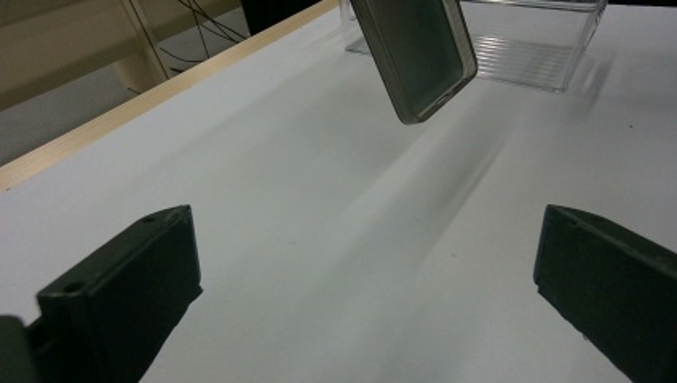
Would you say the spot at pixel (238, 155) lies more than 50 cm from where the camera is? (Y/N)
N
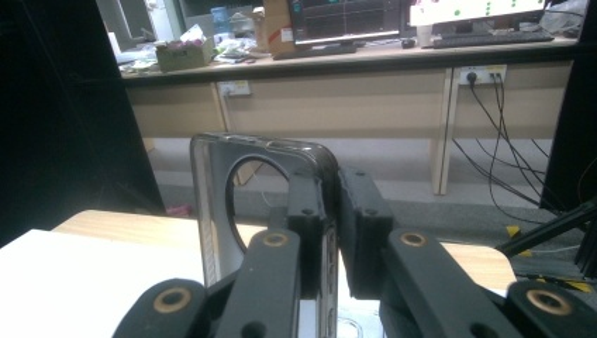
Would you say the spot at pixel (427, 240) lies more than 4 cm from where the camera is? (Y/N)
Y
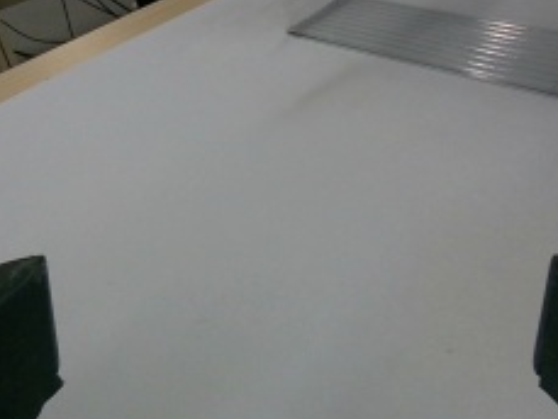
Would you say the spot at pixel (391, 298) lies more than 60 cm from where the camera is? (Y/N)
N
